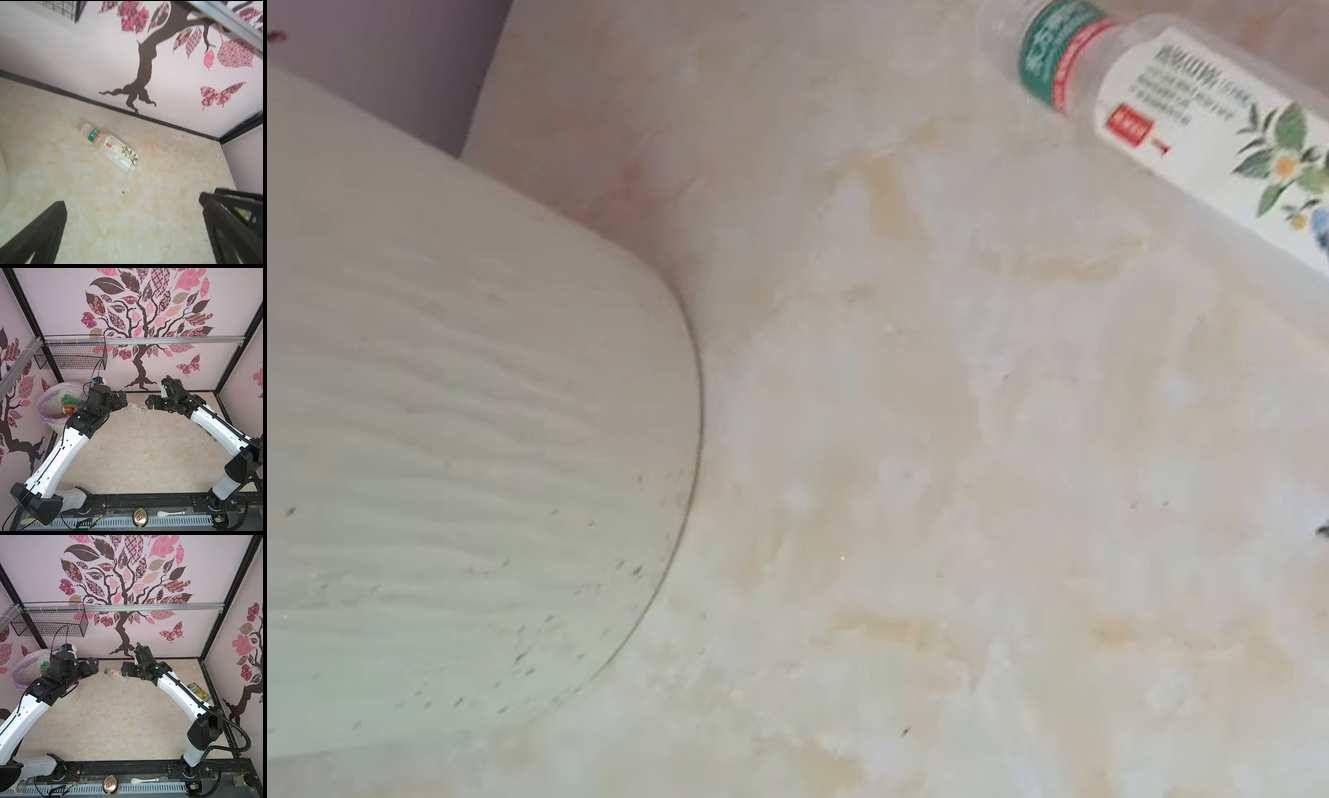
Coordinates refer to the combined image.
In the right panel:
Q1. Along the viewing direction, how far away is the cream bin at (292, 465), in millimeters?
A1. Approx. 388 mm

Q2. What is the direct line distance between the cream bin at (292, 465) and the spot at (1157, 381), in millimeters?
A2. Approx. 276 mm

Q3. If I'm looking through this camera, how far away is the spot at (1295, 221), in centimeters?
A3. Approx. 29.5 cm

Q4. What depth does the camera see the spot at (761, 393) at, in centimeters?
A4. Approx. 50.6 cm

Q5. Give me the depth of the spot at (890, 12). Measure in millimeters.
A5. Approx. 505 mm

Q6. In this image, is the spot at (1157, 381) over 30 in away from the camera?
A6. No

